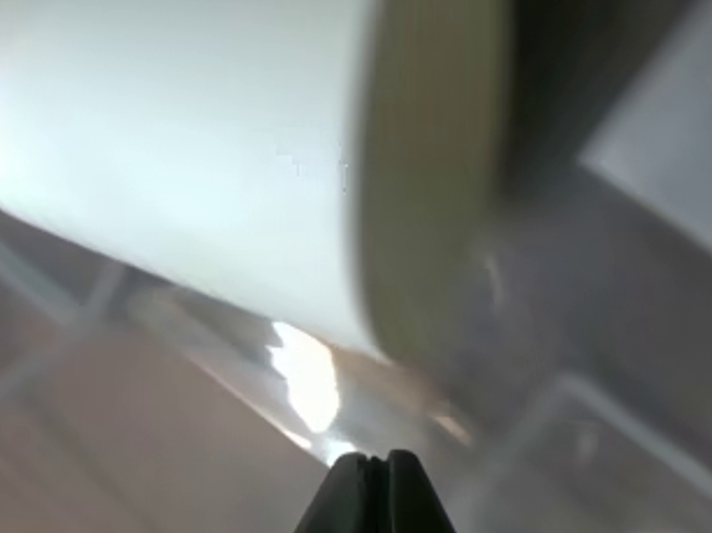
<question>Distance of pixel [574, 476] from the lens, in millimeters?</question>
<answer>180 millimeters</answer>
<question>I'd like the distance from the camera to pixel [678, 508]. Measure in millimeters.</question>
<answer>175 millimeters</answer>
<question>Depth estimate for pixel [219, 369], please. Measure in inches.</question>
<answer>8.0 inches</answer>
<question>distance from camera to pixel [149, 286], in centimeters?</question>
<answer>20.4 centimeters</answer>
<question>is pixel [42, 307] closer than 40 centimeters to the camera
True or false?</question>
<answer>true</answer>
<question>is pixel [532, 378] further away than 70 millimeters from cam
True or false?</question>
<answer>true</answer>
